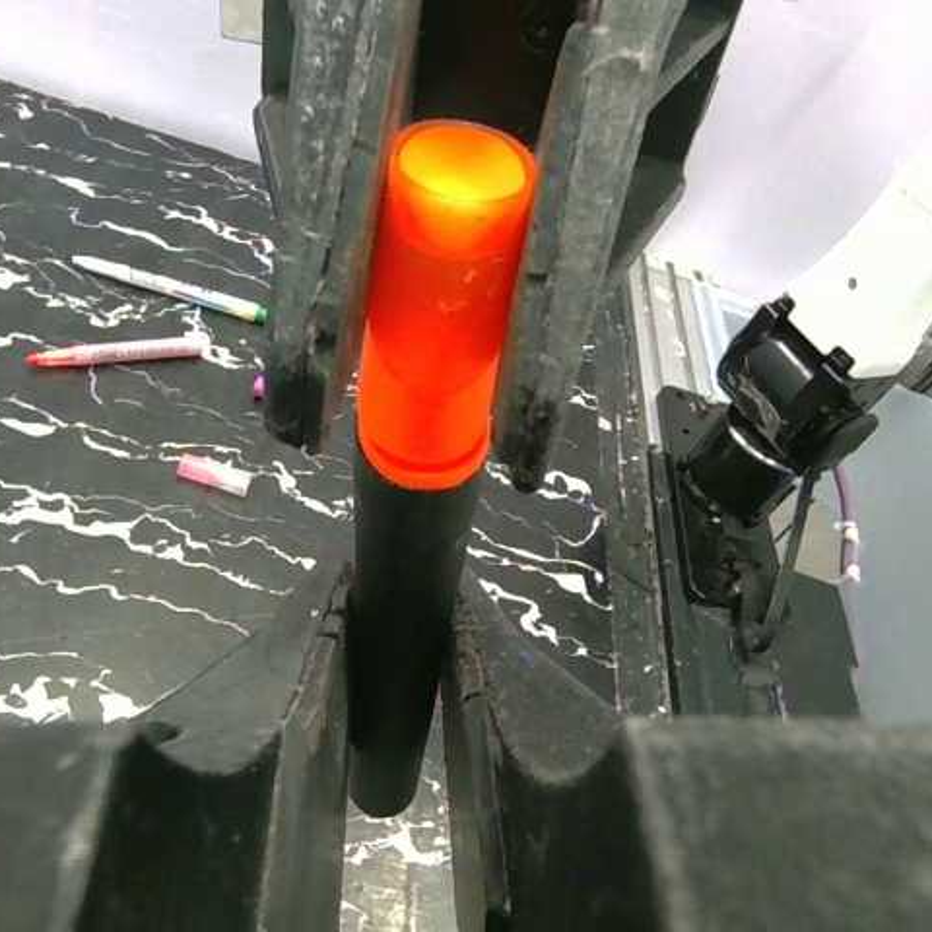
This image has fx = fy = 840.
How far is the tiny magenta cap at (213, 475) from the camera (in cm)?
45.3
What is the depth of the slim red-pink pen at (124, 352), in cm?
48.4
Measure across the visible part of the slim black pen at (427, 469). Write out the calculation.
True span ≈ 1.6 cm
Opposite edges: (355, 457), (483, 480)
Span in pixels = √((483 - 355)² + (480 - 457)²) = 130 px
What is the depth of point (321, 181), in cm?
7.2
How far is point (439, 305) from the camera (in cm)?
8.3
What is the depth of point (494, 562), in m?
0.483
